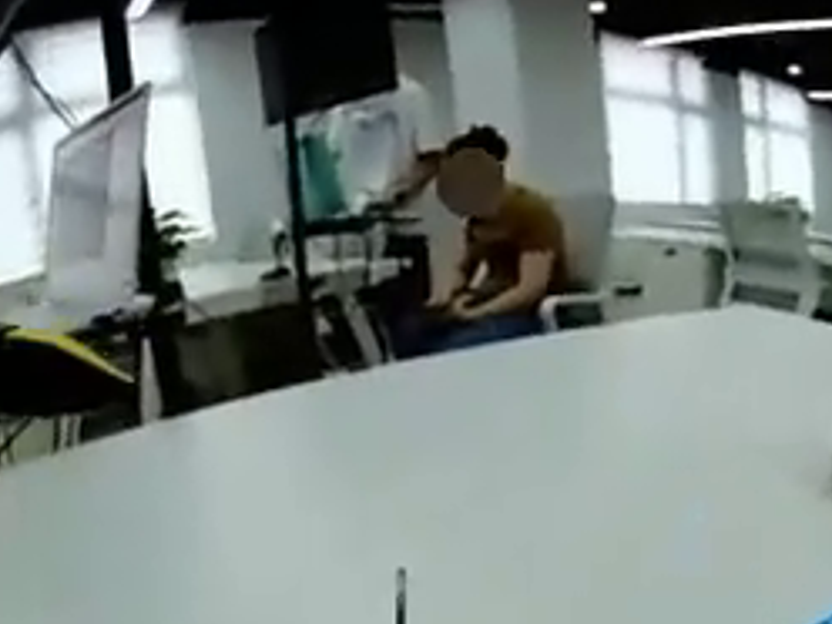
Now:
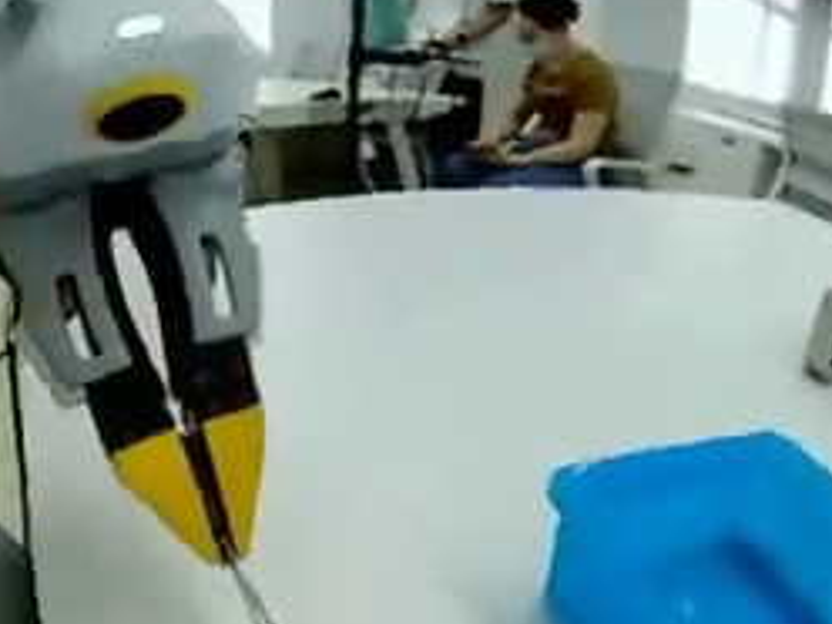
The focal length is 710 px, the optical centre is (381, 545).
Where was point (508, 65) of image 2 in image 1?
[447, 217]
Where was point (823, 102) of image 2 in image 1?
[751, 190]
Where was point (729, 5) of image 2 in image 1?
[644, 114]
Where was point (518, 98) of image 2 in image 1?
[463, 250]
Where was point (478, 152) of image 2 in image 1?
[432, 312]
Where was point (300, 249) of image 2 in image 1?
[267, 448]
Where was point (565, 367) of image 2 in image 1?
[583, 550]
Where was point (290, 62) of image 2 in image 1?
[235, 244]
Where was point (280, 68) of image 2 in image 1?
[226, 252]
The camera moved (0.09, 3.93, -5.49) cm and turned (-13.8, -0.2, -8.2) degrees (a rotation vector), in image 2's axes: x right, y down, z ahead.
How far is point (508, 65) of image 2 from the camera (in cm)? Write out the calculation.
Match in image 1: (447, 217)
Lens distortion: too large to triangulate
Depth by eye ≈ 199.1 cm
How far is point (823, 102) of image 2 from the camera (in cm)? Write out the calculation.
Match in image 1: (751, 190)
Lens distortion: too large to triangulate
Depth by eye ≈ 426.4 cm
